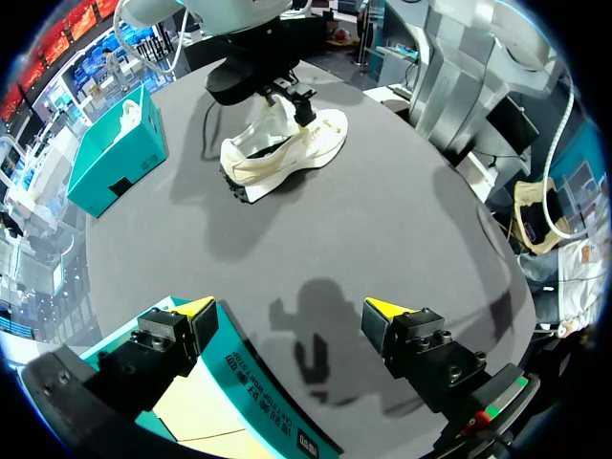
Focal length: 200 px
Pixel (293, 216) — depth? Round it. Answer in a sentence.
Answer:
Pixel (293, 216) sits 14in from the camera.
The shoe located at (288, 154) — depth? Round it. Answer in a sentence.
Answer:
The shoe located at (288, 154) sits 13in from the camera.
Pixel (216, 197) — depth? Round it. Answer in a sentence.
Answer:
Pixel (216, 197) sits 15in from the camera.
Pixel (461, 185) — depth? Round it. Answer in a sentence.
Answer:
Pixel (461, 185) sits 15in from the camera.
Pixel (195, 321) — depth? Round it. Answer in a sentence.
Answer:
Pixel (195, 321) sits 3in from the camera.
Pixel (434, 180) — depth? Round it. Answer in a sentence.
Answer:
Pixel (434, 180) sits 15in from the camera.
